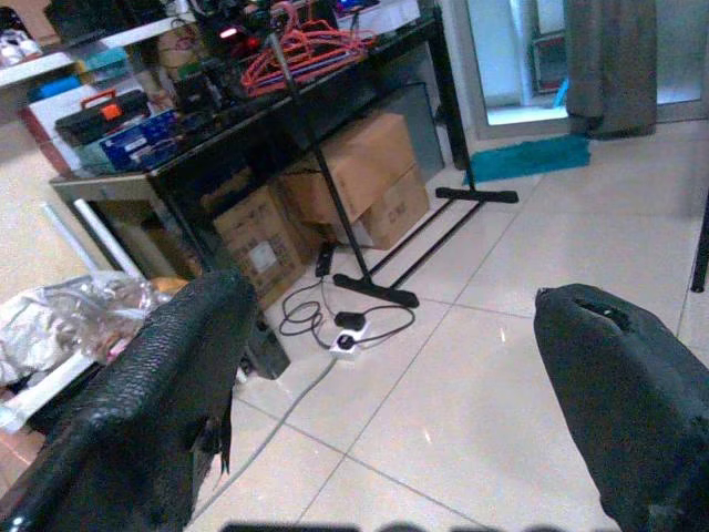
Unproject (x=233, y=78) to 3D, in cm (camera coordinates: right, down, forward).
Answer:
(-36.1, -52.5, 125.7)

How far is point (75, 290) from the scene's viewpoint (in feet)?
3.72

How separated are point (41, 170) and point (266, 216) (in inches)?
26.34

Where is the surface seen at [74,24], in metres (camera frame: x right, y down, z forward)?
(-0.823, -0.687, 1.272)

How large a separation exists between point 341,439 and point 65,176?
105.7 cm

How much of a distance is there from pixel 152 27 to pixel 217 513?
1391mm

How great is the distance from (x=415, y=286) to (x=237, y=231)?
0.59 metres

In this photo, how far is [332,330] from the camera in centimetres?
135.4

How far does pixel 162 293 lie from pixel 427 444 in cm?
71.2

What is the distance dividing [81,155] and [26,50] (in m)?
0.29

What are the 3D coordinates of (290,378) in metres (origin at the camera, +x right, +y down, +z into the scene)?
(-0.197, 0.319, 1.256)

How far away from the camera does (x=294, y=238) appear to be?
1.60m

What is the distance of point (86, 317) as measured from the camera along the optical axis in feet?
3.47

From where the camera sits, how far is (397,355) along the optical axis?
1203 millimetres

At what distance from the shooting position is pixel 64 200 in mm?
1300

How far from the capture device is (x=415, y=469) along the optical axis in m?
0.94

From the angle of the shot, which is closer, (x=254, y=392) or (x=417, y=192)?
(x=254, y=392)

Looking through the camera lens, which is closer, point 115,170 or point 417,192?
point 115,170

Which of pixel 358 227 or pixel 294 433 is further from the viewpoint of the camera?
pixel 358 227

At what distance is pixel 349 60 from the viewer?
1.13 metres

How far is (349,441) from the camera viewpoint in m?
1.04
